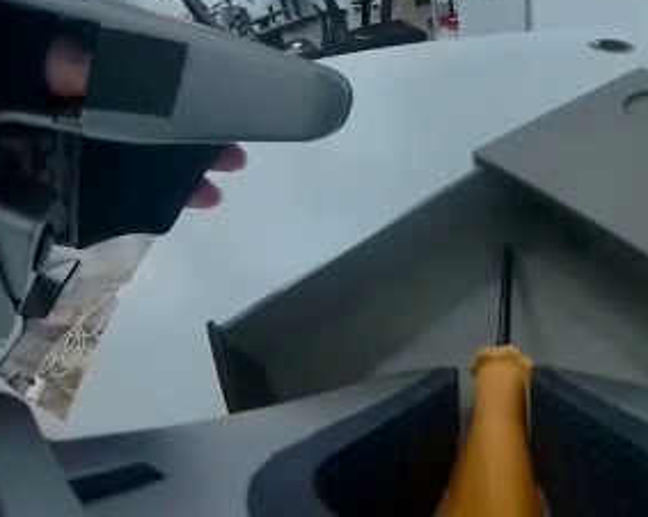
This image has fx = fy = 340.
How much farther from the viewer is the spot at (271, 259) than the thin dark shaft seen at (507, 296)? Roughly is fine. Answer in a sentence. The depth gap between the thin dark shaft seen at (507, 296) and the farther spot at (271, 259) is 10 cm.
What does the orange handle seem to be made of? Plastic or rubber
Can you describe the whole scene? In the foreground, a gripper with dark pads holds an orange-handled screwdriver, its dark shaft pointing into an open grey box on a white table. At the left is a grey and black device with someone's fingers showing around it. Beyond the table there is a wood-look floor with a pale coiled cable, and some dark equipment in the background.
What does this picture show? A gripper holds a screwdriver with an orange handle over an open grey box on a white table.
